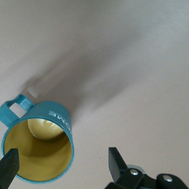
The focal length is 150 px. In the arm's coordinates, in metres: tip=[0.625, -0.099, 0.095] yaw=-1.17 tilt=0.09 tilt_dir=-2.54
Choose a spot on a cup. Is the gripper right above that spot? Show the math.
Cup: pixel (39, 151)
Where the gripper would land: (65, 118)
Gap right in the picture ≈ -0.040 m
Gap up in the picture ≈ -0.037 m
Picture right, in the arm's axes = (cos(yaw), sin(yaw)) = (cos(-1.17), sin(-1.17)) = (0.390, -0.921)
Picture up, in the arm's axes = (-sin(yaw), cos(yaw)) = (0.921, 0.390)
Move = gap right × picture right + gap up × picture up = -0.040 × (0.390, -0.921) + (-0.037) × (0.921, 0.390) = (-0.050, 0.022) m
New position = tip + move = (0.625, -0.099) + (-0.050, 0.022) = (0.575, -0.077) m
Length of the move = √((-0.050)² + 0.022²) = 0.055 m
Lined up (within 0.02 m)? 0.055 ≥ 0.02, so no
